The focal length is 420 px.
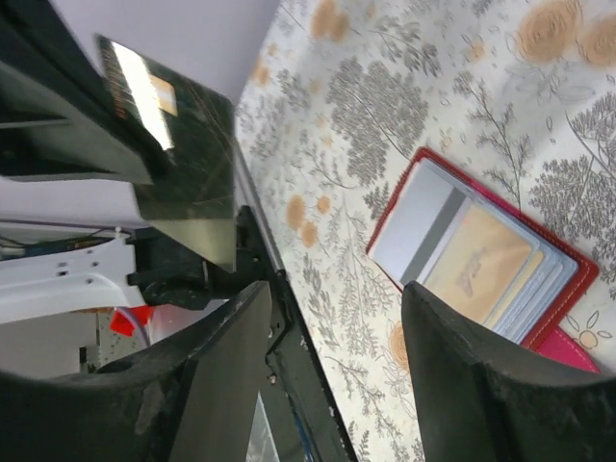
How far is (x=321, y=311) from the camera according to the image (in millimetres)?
424

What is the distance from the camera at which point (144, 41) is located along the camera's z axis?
57.8cm

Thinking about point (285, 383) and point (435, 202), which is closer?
point (435, 202)

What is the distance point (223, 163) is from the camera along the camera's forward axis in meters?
0.14

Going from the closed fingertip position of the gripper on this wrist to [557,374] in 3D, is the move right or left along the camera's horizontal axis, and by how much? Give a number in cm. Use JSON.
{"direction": "right", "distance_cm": 2.9}

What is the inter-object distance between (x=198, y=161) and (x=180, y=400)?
0.09 m

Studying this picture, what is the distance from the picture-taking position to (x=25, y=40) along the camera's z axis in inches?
5.97

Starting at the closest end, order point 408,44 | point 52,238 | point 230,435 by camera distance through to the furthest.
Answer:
point 230,435
point 408,44
point 52,238

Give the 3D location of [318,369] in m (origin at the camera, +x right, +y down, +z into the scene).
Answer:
(0.011, 0.141, 0.422)

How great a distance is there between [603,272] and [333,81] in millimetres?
318

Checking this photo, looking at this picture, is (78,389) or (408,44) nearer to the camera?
(78,389)

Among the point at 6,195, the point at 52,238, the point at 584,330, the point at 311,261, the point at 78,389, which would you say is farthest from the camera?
the point at 52,238

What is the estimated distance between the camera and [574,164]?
8.96 inches

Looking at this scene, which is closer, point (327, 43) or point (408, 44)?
point (408, 44)

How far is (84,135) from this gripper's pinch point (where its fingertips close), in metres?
0.11

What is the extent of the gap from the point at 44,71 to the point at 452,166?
0.808ft

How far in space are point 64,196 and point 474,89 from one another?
0.69 metres

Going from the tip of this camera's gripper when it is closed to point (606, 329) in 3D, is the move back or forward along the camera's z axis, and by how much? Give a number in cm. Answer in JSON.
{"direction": "forward", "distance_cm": 5.8}

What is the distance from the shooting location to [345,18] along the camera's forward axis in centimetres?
42.9

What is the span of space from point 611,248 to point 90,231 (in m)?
0.80

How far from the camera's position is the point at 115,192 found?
752 millimetres

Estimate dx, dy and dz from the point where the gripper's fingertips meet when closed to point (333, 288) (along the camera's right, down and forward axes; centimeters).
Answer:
(1.6, 3.7, 26.2)

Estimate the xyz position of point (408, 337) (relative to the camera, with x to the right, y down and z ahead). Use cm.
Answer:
(3.2, 3.4, 13.1)

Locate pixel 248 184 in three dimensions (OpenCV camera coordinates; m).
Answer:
(-0.082, -0.066, 0.595)

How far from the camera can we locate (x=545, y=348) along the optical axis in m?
0.23

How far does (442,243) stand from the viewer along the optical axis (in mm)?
290
